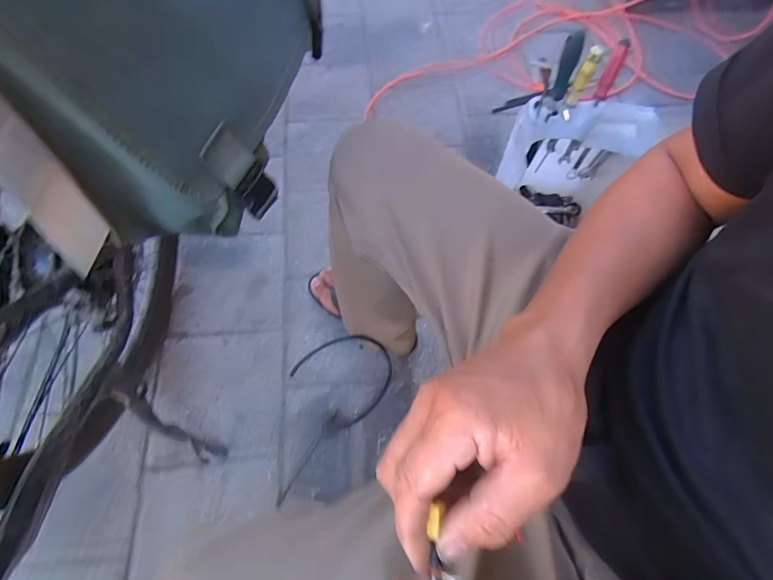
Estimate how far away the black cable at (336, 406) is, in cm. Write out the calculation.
Endpoints: (377, 341), (275, 506)
Actual size ≈ 36.3 cm
Size in the image = √((377 − 275)² + (506 − 341)²) = 194 px
Focal length ≈ 410 px
Depth = focal length × actual size / size in the image = 410 × 36.3 / 194 = 76.7 cm
